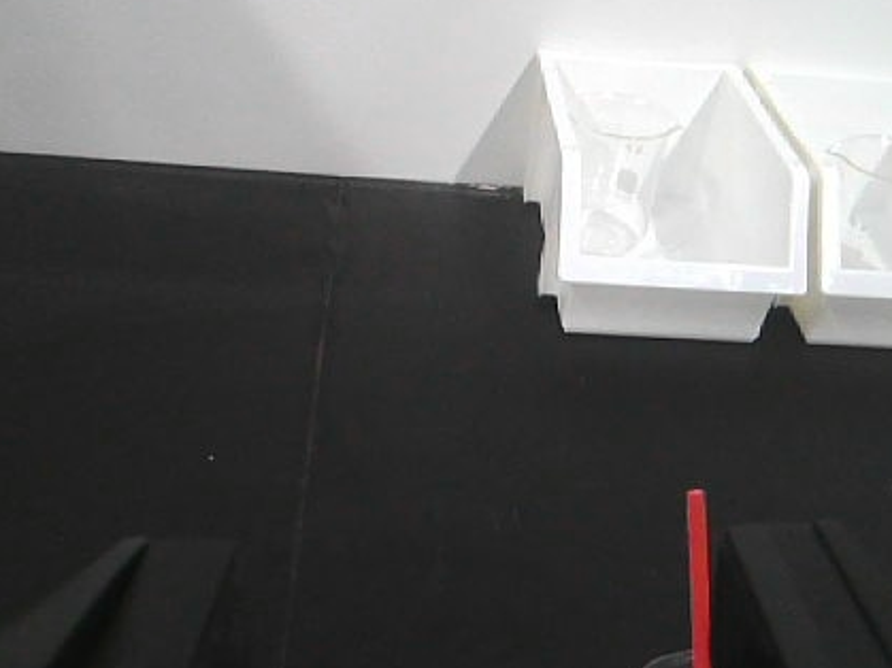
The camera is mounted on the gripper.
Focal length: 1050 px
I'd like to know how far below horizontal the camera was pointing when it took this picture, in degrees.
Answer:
35°
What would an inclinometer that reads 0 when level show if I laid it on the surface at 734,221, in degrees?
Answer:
77°
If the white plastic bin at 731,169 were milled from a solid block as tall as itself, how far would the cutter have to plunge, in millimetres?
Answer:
106 millimeters
